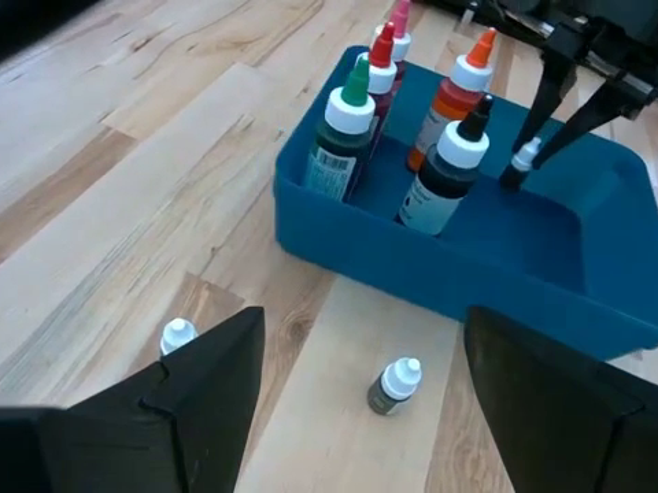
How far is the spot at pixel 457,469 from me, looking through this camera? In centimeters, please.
24.0
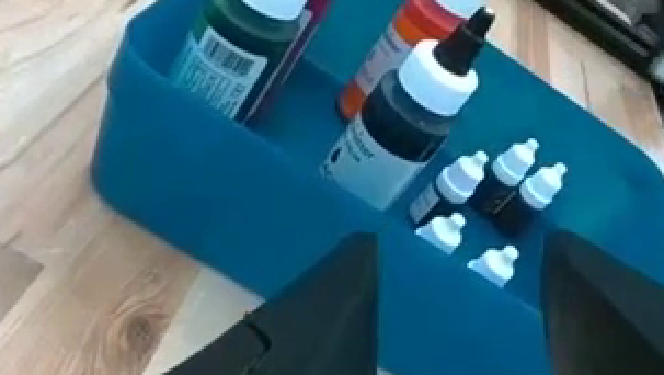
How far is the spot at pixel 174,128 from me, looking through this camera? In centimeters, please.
24.4
